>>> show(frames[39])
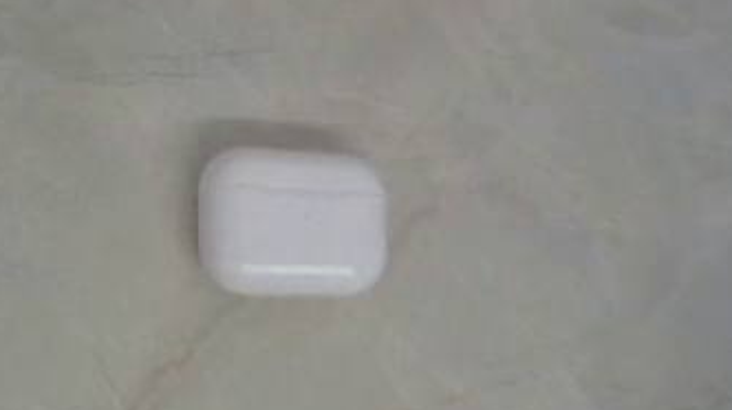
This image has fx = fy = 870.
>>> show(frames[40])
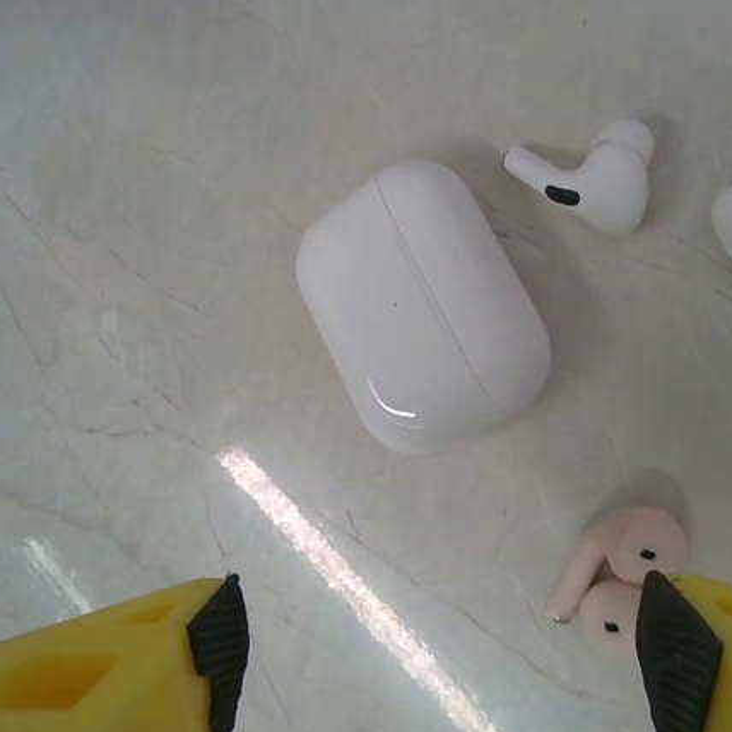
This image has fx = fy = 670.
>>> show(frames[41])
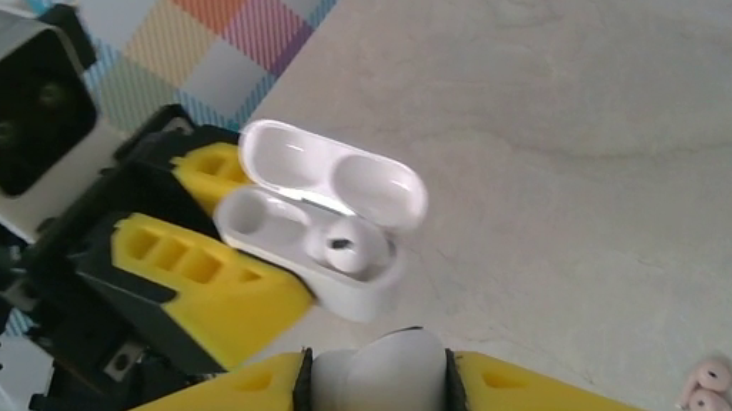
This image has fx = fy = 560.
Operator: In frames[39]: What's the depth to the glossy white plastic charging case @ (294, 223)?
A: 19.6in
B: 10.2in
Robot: B
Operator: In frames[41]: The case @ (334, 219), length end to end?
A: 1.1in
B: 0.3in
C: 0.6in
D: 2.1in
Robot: D
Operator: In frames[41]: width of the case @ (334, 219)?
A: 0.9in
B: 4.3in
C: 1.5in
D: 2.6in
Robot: C
